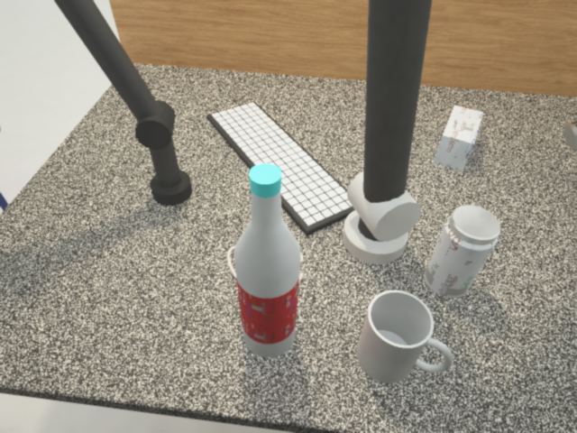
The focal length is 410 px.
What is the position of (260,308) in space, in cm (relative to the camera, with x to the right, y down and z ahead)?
(-3.3, 10.7, 47.8)

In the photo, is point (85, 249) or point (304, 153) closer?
point (85, 249)

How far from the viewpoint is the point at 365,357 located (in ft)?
1.76

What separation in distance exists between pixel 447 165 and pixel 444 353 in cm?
49.1

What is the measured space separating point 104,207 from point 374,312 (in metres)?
0.53

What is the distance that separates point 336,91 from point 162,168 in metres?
0.56

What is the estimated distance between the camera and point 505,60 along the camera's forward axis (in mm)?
1050

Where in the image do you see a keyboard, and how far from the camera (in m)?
[299,169], 0.832 m

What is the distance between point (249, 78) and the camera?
112.6 centimetres

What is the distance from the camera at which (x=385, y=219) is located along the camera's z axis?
0.61 meters

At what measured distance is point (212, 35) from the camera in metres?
1.09

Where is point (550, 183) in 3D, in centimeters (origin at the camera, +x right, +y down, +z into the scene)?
(54.1, -6.8, 84.4)

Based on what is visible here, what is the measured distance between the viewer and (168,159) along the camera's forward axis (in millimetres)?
715

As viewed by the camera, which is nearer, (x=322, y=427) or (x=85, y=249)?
(x=322, y=427)

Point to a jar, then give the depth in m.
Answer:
[462, 251], 0.563 m

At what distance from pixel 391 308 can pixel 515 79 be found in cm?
85.2

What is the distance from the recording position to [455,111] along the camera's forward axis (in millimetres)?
895

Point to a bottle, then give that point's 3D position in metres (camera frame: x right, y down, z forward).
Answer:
[267,269], at (-0.022, 0.056, 0.431)

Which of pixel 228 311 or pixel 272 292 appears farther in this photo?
pixel 228 311

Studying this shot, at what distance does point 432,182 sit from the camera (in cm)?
83.8

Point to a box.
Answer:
[458,138]
